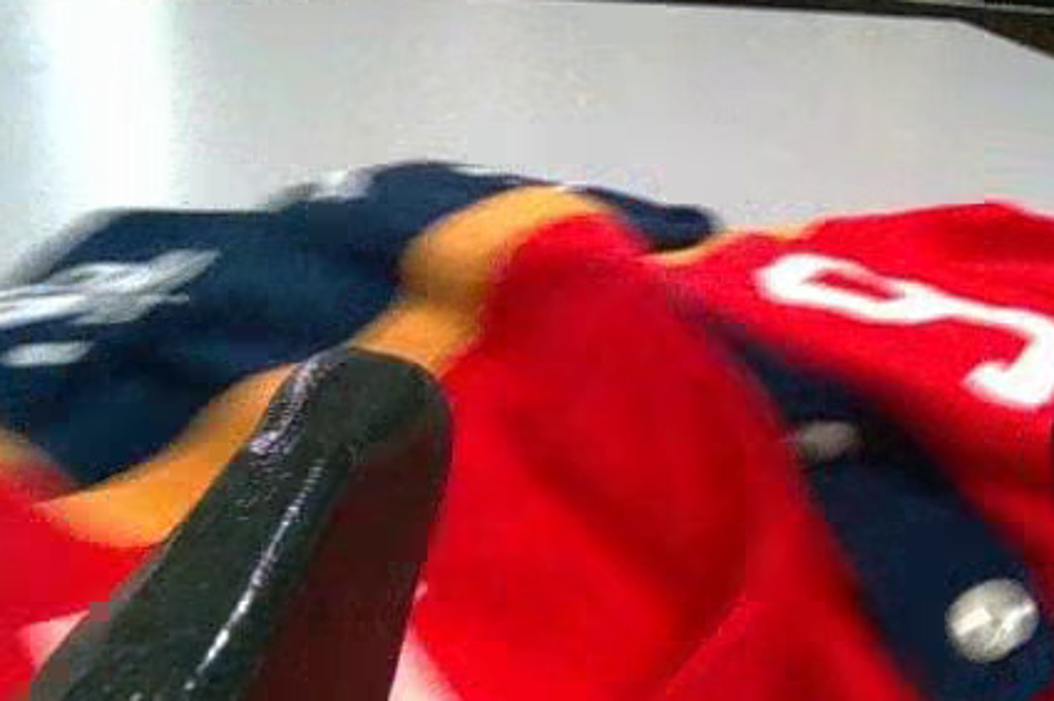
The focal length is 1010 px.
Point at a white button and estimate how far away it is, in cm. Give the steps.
Location: (995, 615)
Edge pixels: (953, 645), (1030, 594)
Apparent size = sqrt((1030 - 953)^2 + (645 - 594)^2) = 92 px
Actual size ≈ 1.9 cm
Distance from the camera = focal length * actual size / apparent size = 1010 * 1.9 / 92 = 20.9 cm
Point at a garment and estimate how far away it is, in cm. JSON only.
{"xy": [692, 694], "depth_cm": 13.9}
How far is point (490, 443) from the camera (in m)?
0.198
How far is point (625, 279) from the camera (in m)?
0.197
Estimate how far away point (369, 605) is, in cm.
7.8
